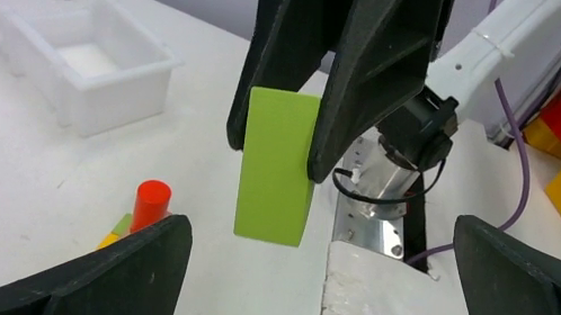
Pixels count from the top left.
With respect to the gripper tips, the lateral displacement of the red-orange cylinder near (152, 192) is 13 cm left.
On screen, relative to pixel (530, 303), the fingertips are higher.
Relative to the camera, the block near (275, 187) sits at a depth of 16 cm.
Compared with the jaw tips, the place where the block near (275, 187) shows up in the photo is higher.
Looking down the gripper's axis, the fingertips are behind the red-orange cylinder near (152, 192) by 13 cm.
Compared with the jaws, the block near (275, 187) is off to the left.
